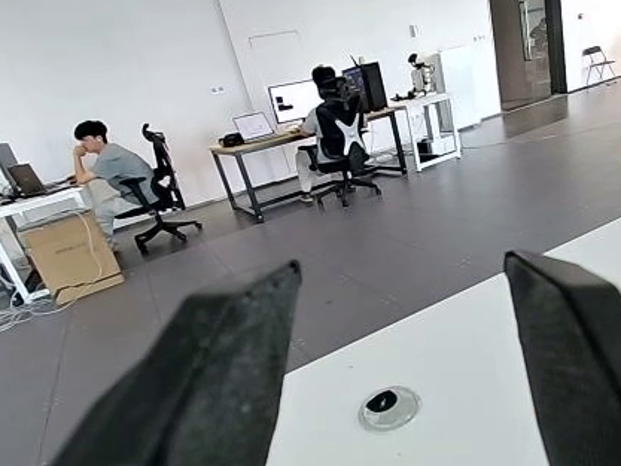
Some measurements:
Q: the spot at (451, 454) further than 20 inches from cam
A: No.
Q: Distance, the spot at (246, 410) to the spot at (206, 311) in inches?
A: 0.7 inches.
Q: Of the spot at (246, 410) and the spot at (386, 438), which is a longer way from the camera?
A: The spot at (386, 438).
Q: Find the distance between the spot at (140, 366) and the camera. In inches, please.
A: 2.6 inches.
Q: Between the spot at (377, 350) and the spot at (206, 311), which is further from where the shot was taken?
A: The spot at (377, 350).
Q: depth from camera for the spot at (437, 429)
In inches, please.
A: 13.6 inches.
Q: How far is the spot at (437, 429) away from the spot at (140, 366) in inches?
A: 13.2 inches.
